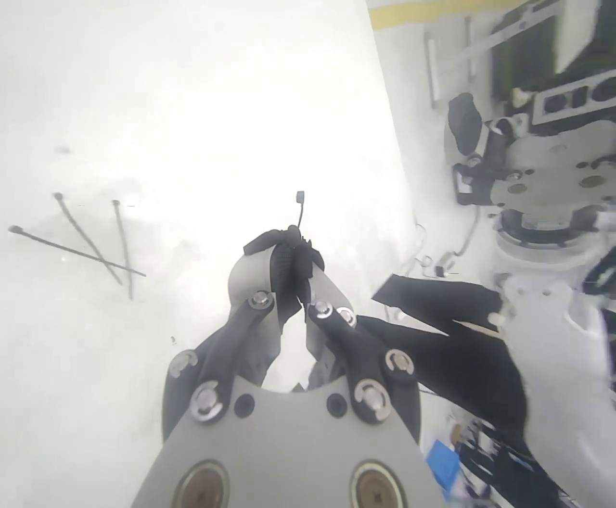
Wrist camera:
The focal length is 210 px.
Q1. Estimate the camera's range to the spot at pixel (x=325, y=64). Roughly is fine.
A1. 33 cm

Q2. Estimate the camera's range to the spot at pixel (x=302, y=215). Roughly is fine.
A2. 34 cm

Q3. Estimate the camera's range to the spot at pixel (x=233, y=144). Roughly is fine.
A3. 27 cm

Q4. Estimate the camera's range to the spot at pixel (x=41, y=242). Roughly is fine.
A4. 19 cm

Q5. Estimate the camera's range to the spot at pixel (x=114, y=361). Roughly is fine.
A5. 22 cm

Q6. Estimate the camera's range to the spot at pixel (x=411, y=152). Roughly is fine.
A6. 169 cm

